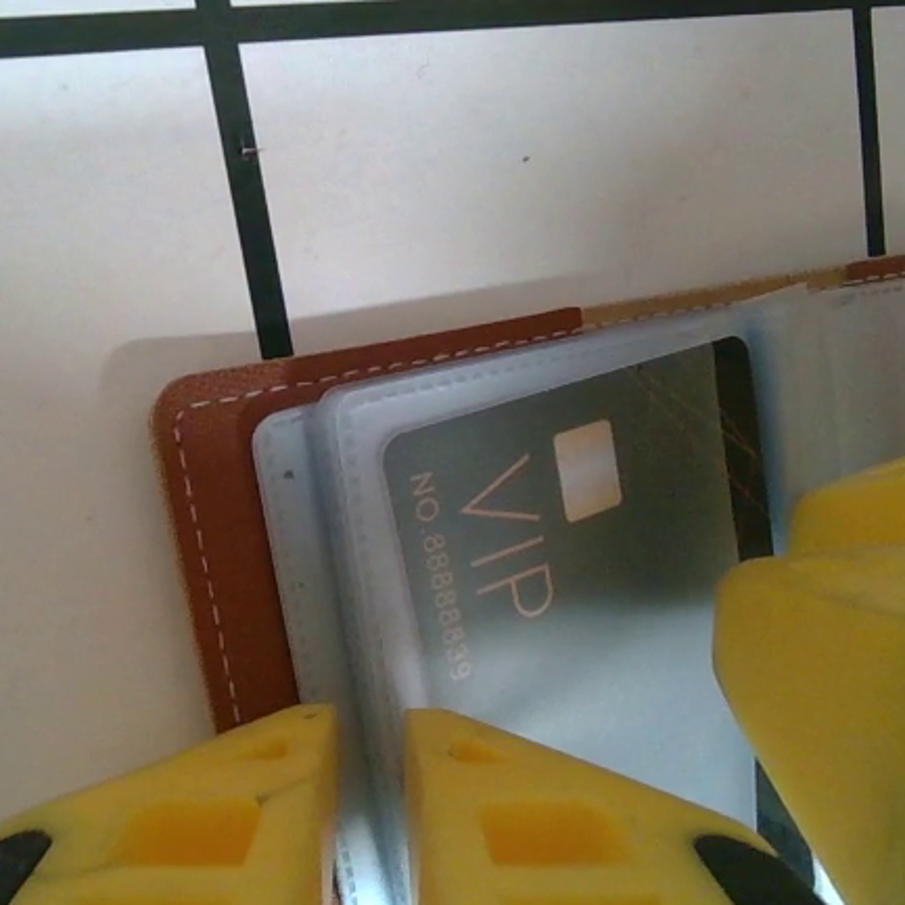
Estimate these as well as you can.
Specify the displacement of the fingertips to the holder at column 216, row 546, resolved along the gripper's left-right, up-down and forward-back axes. left by 1.7 cm; up by 2.3 cm; forward by 0.7 cm
